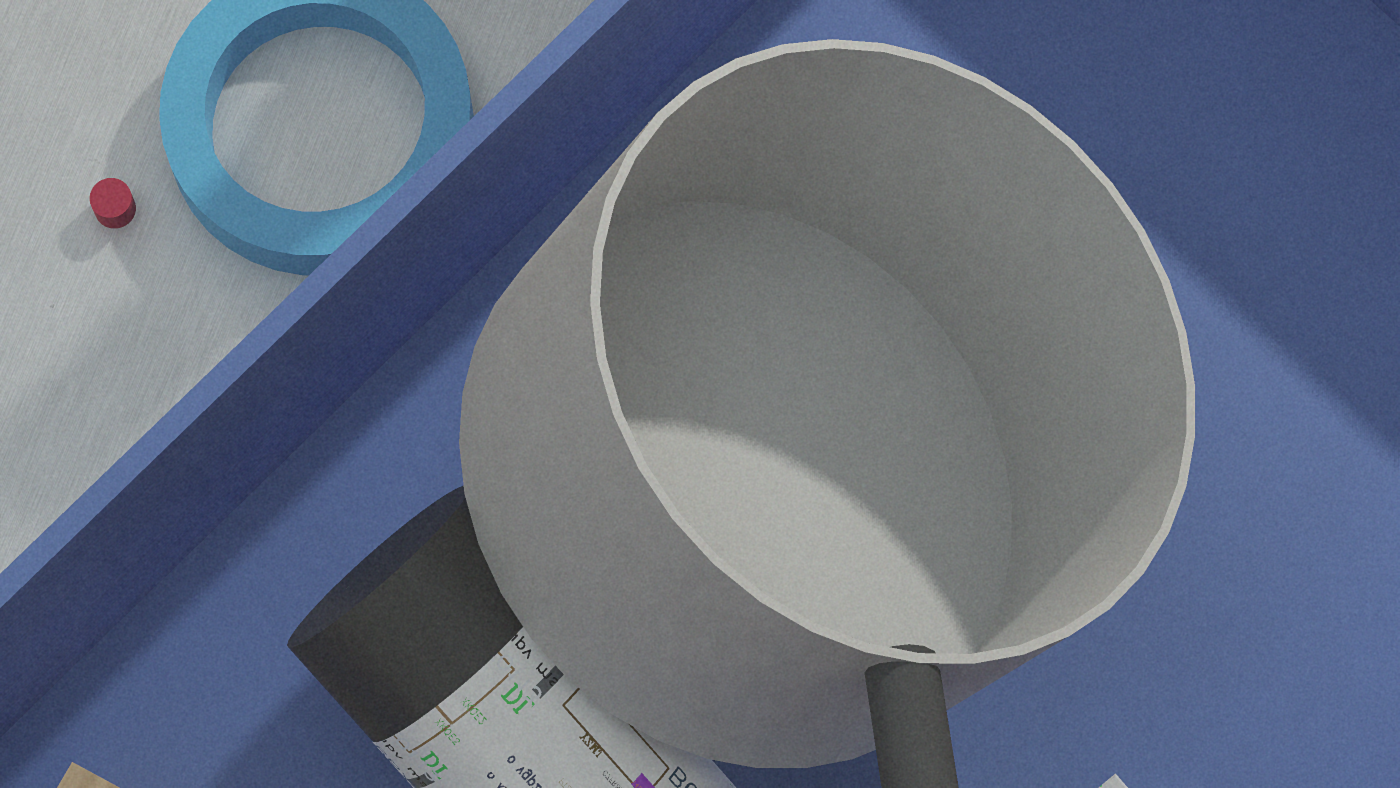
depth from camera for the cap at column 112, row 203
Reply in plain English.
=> Measured from the camera, the cap at column 112, row 203 is 1.58 m away.
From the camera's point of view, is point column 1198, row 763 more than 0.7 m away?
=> yes
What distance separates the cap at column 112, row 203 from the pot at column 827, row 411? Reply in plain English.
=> The cap at column 112, row 203 and the pot at column 827, row 411 are 0.27 m apart.
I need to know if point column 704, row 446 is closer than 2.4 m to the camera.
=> yes
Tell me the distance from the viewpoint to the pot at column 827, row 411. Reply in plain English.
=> The pot at column 827, row 411 has a depth from the camera of 1.48 m.
